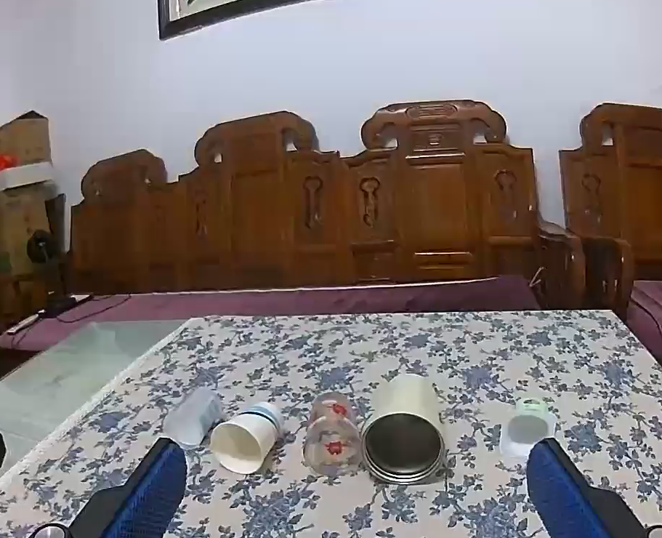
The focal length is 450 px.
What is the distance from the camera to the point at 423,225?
1.566m

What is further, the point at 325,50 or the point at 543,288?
the point at 325,50

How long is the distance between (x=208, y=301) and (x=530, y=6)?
1.643 m

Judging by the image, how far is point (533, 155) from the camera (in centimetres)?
148.0

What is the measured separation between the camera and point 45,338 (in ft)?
4.534

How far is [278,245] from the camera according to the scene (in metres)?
1.713

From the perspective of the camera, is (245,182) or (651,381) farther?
(245,182)

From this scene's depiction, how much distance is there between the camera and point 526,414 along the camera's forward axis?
0.450m

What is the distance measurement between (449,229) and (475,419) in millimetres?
1071

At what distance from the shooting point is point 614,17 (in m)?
1.262

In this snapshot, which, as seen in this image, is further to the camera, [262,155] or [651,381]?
[262,155]

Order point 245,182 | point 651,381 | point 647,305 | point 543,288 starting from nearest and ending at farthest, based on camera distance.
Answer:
point 651,381 < point 647,305 < point 543,288 < point 245,182

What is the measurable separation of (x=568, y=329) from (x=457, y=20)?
1.246m

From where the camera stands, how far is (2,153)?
1835mm

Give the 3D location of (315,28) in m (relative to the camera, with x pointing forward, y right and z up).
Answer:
(1.587, -0.073, 0.951)

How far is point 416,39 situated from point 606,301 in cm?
113.7

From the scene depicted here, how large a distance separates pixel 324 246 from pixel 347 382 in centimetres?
100.3

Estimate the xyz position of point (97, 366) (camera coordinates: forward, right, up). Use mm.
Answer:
(869, -513, -197)

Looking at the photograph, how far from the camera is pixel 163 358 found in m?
0.855

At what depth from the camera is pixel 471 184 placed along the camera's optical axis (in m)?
1.517

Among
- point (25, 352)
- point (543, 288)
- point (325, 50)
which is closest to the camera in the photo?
point (543, 288)

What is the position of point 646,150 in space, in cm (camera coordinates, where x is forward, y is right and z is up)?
(131.2, 114.1, 47.5)

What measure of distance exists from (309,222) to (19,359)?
50.13 inches
